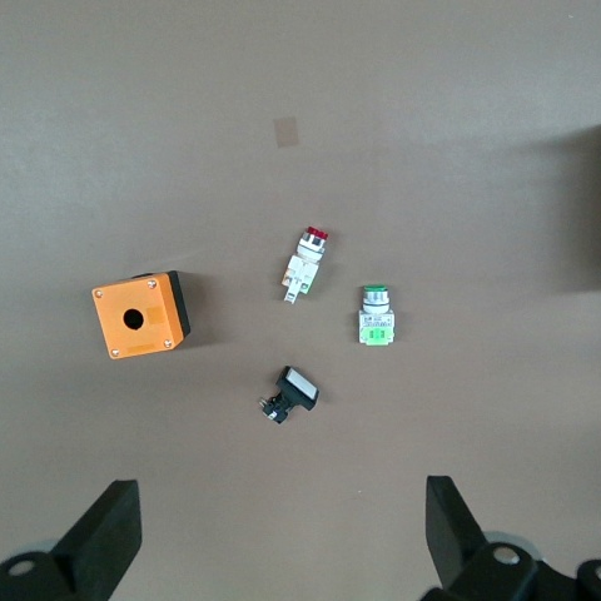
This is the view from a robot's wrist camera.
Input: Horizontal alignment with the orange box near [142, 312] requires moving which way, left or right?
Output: Left
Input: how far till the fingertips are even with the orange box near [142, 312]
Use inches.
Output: 13 inches
